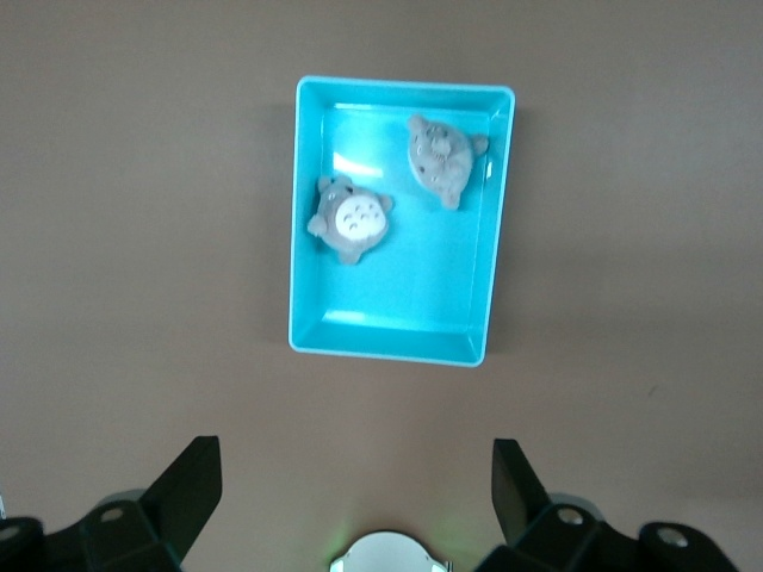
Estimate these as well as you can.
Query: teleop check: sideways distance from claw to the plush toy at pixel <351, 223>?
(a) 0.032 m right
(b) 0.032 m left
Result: b
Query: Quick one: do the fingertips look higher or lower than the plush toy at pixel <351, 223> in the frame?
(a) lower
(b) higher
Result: a
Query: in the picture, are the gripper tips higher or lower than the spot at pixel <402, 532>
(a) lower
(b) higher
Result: b
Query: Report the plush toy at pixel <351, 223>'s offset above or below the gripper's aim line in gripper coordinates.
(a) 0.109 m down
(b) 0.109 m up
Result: b
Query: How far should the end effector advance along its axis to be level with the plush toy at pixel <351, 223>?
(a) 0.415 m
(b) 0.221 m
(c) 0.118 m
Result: a
